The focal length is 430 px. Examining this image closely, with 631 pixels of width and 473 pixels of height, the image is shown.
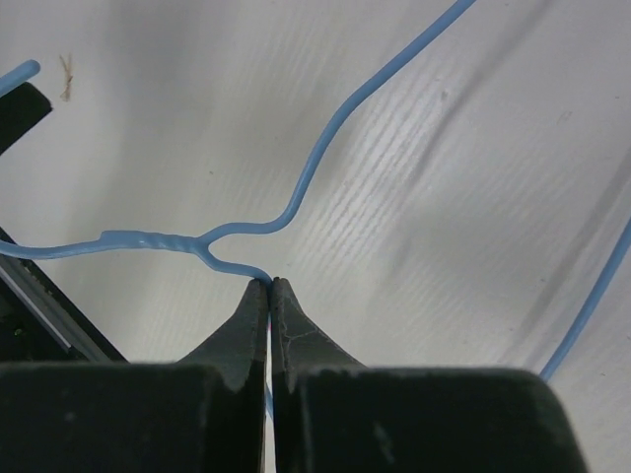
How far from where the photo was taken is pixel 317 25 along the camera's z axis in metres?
0.193

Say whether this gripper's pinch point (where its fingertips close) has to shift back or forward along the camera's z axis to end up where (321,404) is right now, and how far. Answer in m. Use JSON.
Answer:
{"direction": "back", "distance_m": 0.116}

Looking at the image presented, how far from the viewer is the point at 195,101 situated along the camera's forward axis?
0.759ft

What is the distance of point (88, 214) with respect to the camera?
0.297 m

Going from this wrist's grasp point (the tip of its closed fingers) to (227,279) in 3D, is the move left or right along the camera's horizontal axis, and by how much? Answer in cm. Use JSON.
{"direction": "left", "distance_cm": 3.6}

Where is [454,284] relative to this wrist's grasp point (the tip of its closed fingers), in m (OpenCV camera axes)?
(0.076, 0.004, 0.044)

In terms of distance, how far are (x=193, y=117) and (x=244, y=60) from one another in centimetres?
4.5

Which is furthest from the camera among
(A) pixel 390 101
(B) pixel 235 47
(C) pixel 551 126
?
(B) pixel 235 47

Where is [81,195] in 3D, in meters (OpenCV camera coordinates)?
(-0.171, -0.030, 0.296)

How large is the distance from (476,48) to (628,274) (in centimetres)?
10.0

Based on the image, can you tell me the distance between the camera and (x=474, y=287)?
0.621 feet

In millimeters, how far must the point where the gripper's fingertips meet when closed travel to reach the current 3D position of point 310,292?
80

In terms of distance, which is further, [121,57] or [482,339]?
[121,57]

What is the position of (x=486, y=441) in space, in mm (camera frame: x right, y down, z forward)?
(12, 15, 32)

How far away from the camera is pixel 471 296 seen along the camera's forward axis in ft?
0.626

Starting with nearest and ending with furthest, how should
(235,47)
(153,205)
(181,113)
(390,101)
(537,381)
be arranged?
(537,381) < (390,101) < (235,47) < (181,113) < (153,205)

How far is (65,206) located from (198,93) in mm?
158

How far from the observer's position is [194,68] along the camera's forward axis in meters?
0.227

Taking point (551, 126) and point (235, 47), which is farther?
point (235, 47)

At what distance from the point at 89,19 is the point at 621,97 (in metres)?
0.279

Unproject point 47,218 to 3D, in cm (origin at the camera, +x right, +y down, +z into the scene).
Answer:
(-21.5, -1.5, 32.1)

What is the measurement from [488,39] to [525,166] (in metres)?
0.050

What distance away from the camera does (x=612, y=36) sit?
0.152m

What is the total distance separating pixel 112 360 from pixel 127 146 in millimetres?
174

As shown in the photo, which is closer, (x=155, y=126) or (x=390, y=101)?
(x=390, y=101)

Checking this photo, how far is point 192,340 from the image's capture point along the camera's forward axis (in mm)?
276

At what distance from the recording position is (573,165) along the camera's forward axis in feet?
0.539
